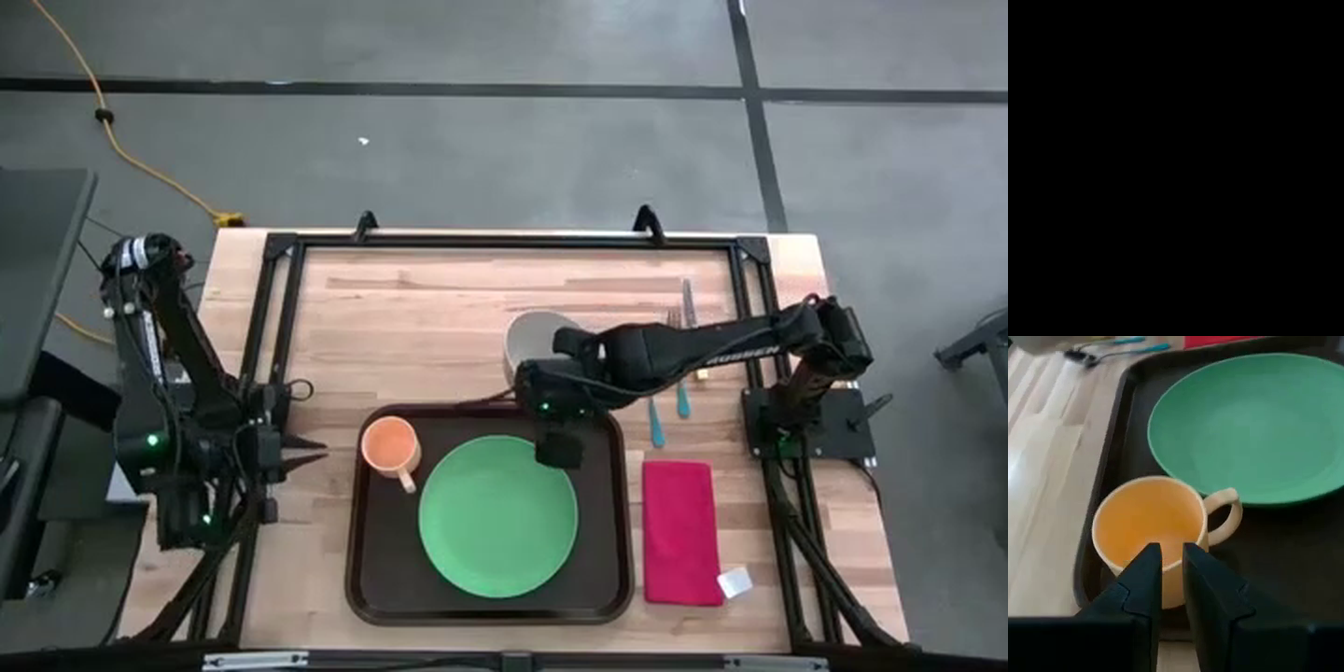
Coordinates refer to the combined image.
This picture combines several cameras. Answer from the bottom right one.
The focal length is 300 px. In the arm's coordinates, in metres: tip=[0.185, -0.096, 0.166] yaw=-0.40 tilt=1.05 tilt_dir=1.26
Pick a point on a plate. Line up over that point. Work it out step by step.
Plate: at (1271, 425)
Spot straight below the gripper: (1196, 667)
Error right in the image ≈ 0.126 m
Error up in the image ≈ 0.270 m
Image right, in the arm's axes = (cos(yaw), sin(yaw)) = (cos(-0.40), sin(-0.40)) = (0.921, -0.389)
Image up, in the arm's axes = (-sin(yaw), cos(yaw)) = (0.389, 0.921)
Move = error right · image right + error up · image up = 0.126 · (0.921, -0.389) + 0.270 · (0.389, 0.921) = (0.221, 0.200) m
New position = tip + move = (0.185, -0.096) + (0.221, 0.200) = (0.406, 0.104) m
Length of the move = √(0.221² + 0.200²) = 0.298 m
Lined up before moving (within 0.02 m)? 0.298 ≥ 0.02, so no
